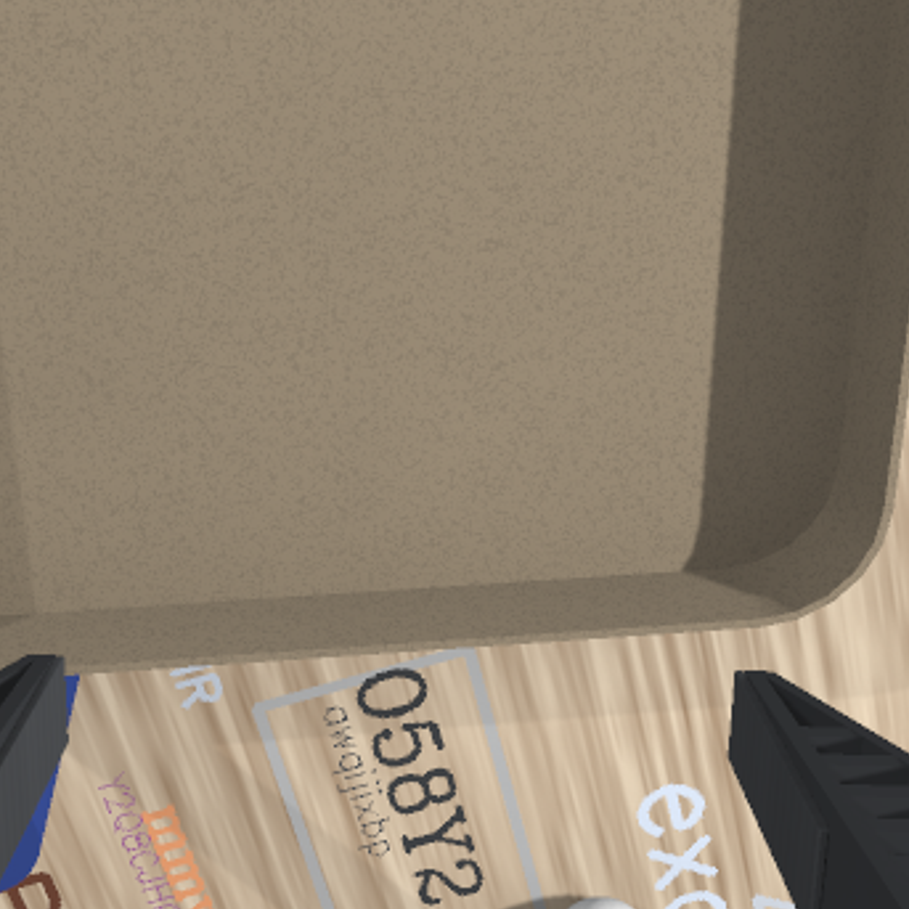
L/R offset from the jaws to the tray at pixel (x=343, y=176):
Left 1.3 centimeters.
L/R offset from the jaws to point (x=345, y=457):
Left 1.3 centimeters.
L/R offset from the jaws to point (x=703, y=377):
Right 7.1 centimeters.
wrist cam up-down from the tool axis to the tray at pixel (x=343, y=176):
Up 5.1 centimeters.
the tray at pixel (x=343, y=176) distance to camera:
26.8 centimeters.
